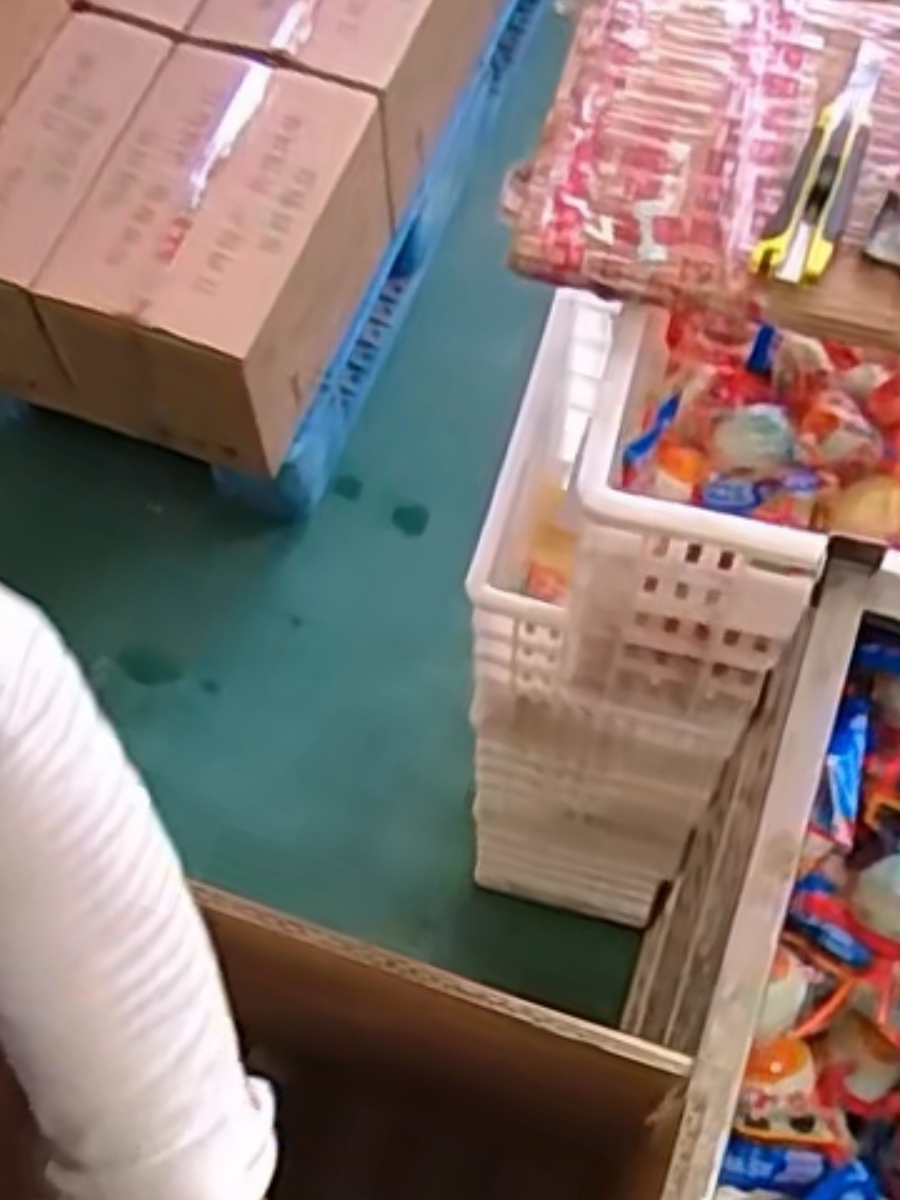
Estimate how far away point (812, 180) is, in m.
0.805
